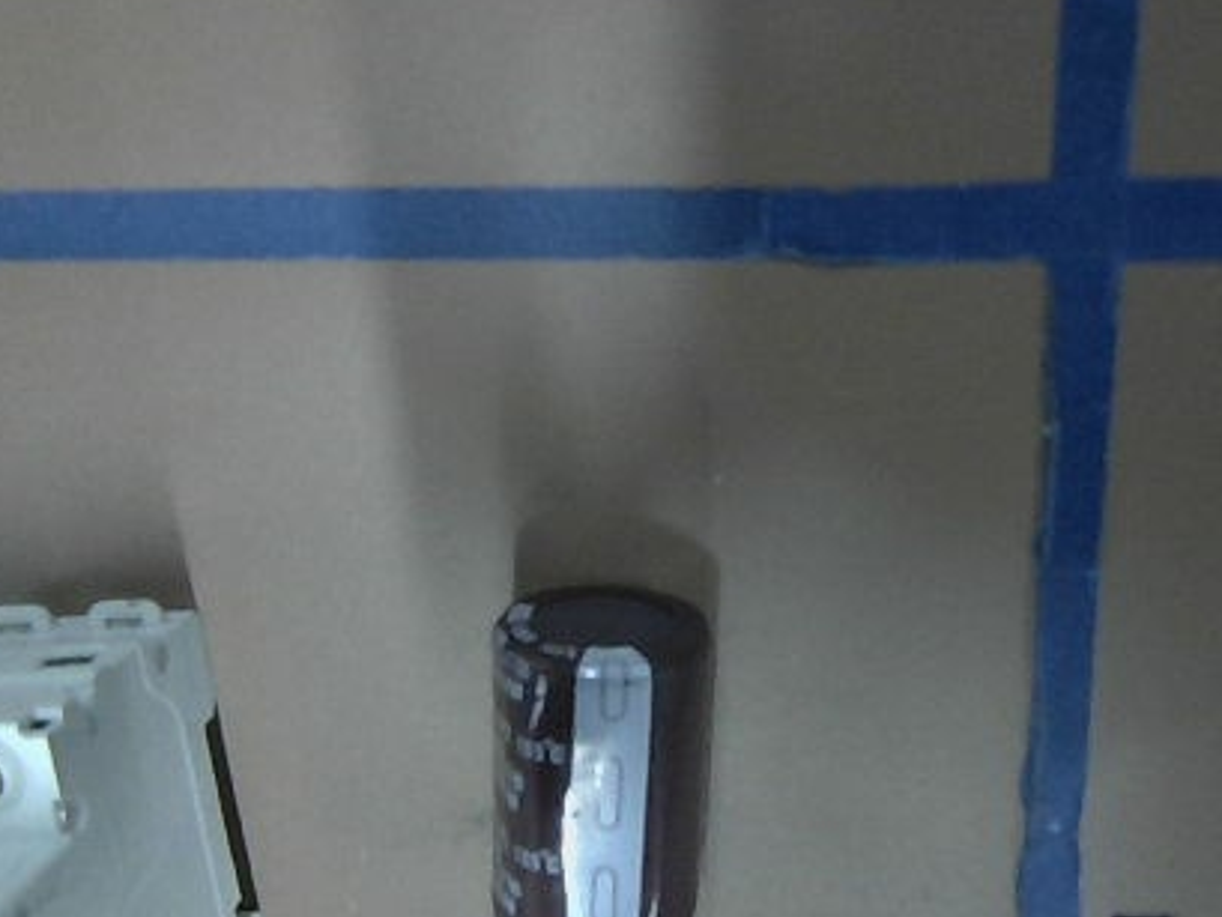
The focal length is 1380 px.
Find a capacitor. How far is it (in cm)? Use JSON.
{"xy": [599, 664], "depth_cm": 17.6}
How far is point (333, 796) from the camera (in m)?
0.216
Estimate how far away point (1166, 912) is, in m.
0.210
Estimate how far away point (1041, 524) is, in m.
0.194
